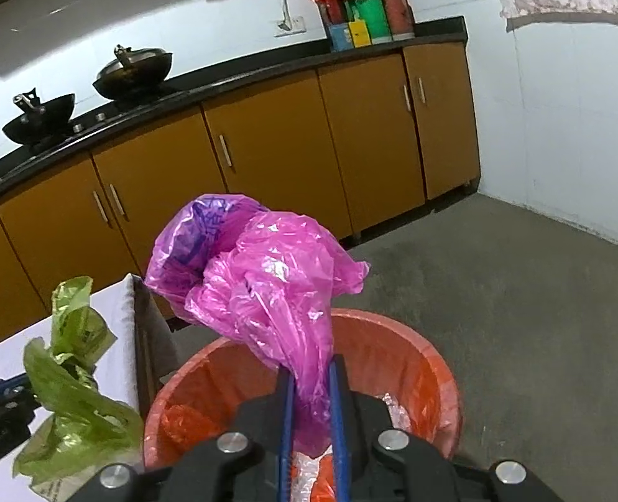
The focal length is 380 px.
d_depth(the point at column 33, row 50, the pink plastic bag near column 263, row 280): 41.8 inches
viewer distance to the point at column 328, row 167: 53.8 inches
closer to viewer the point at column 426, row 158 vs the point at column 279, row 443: the point at column 279, row 443
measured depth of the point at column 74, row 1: 46.9 inches
